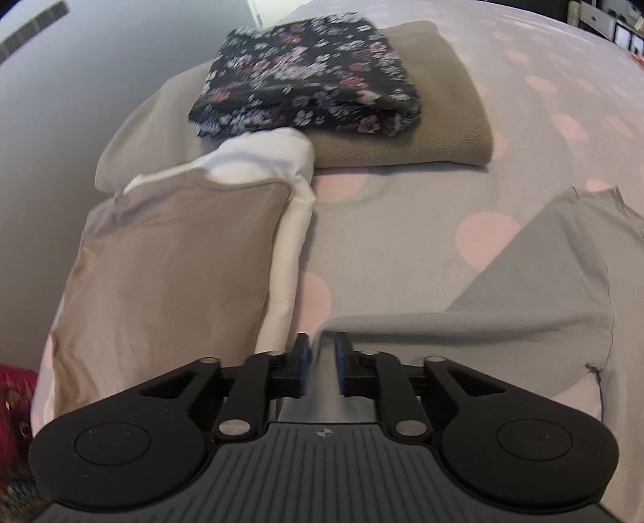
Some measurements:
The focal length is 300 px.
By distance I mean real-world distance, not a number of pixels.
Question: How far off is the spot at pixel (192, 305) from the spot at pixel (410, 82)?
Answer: ~0.286 meters

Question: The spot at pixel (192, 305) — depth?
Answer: ~0.188 meters

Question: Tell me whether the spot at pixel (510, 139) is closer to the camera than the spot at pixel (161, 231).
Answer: No

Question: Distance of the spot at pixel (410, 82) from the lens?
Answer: ~0.255 meters

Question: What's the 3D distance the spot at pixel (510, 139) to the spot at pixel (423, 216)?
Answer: ~0.191 meters

